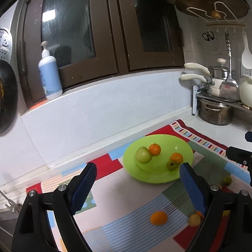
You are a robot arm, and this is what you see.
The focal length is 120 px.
Q: Can you tell how far the green apple at (143, 154) is from the camera (inches)? Leave out the unit.
A: 13.5
Q: Can you tell how far the green plate at (180, 147) is from the camera (inches)? Leave out the unit.
A: 15.1
Q: Can you tell how far the soap bottle at (49, 77) is from the camera (inches)? Leave out the unit.
A: 9.6
Q: Can you tell how far the rack at (234, 103) is from the camera (inches)? Leave out the unit.
A: 15.1
Q: Can you tell how far the small dark green fruit at (171, 166) is from the camera (inches)? Leave out the unit.
A: 12.1
Q: Before I do anything, I need to know how wide the green apple at (143, 154) is. (Unit: inches) Leave out the unit.
A: 1.8
